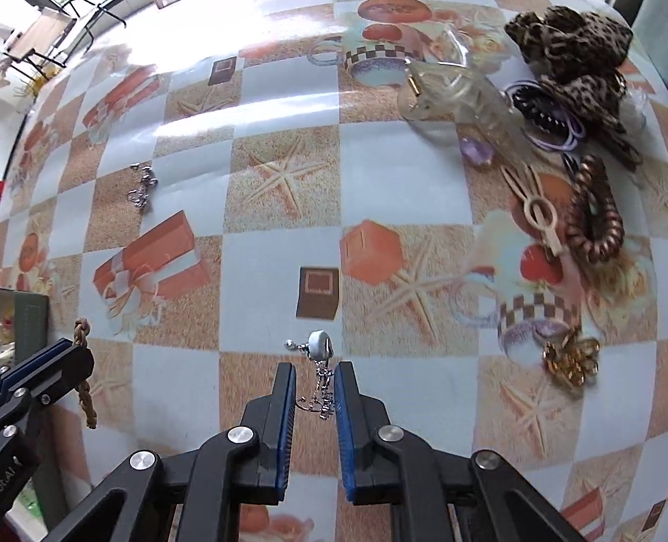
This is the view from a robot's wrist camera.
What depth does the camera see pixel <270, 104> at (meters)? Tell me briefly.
From the lens, pixel <270, 104> is about 0.181 meters away.
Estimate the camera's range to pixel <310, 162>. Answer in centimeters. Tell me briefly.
The z-distance from the camera to pixel <310, 162> is 17.0 centimeters.
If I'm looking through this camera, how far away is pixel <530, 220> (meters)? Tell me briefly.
Pixel <530, 220> has a depth from the camera of 0.138 meters.
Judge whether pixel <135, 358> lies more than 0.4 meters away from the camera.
no
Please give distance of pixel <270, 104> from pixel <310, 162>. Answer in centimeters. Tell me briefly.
The actual distance between pixel <270, 104> and pixel <310, 162> is close to 5.4 centimeters.
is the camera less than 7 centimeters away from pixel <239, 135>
no
